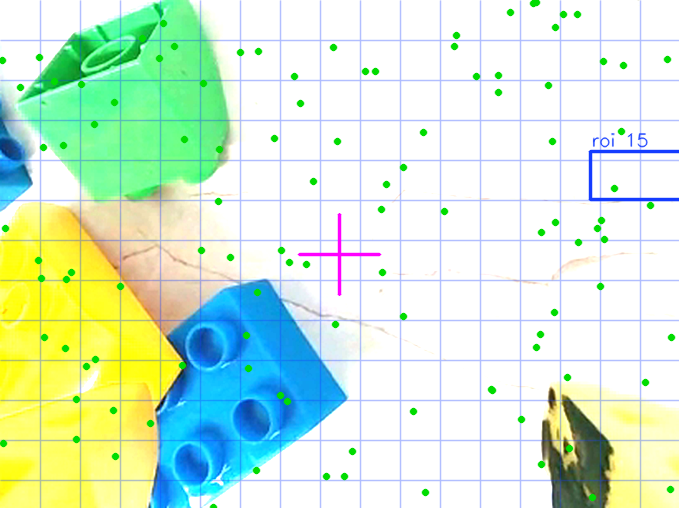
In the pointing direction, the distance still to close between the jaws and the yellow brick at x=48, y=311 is 3 centimetres.
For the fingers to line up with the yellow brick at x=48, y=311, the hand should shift 6 centimetres to the left.
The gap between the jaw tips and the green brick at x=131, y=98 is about 7 centimetres.
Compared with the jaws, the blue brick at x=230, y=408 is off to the left.
